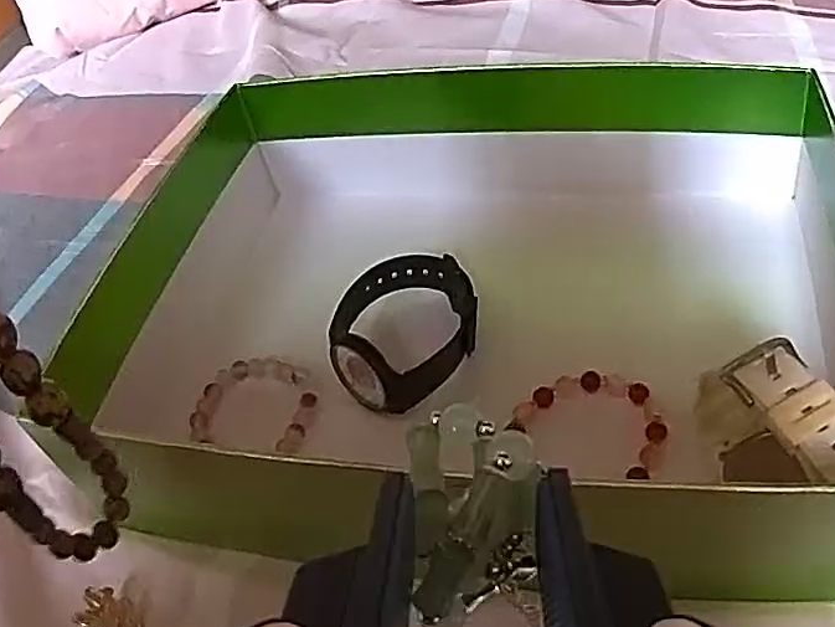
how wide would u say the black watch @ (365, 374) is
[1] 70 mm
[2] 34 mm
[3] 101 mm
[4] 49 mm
[1]

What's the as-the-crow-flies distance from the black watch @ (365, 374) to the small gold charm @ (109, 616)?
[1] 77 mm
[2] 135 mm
[2]

